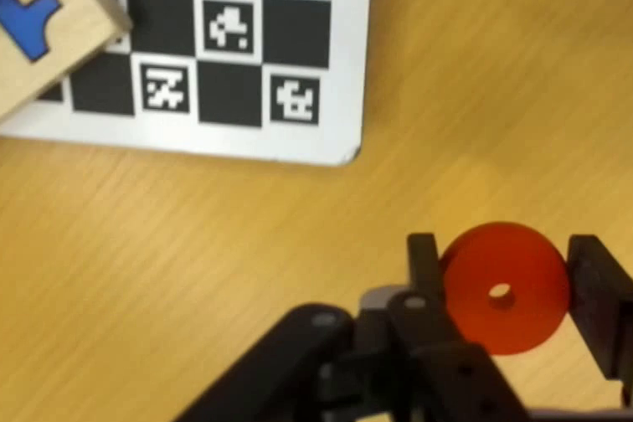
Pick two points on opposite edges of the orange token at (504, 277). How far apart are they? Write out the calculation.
Real size ≈ 3.6 cm
Endpoints: (493, 221), (519, 353)
Size in the image = √((519 − 493)² + (353 − 221)²) = 135 px
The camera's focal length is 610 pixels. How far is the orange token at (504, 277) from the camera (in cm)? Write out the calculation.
Depth = focal length × real size / size in the image = 610 × 3.6 / 135 = 16.3 cm
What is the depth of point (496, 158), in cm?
21.1
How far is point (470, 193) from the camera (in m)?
0.216
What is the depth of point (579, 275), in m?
0.159
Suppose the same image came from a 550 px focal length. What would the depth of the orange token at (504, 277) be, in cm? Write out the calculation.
Depth = focal length × real size / size in the image = 550 × 3.6 / 135 = 14.7 cm
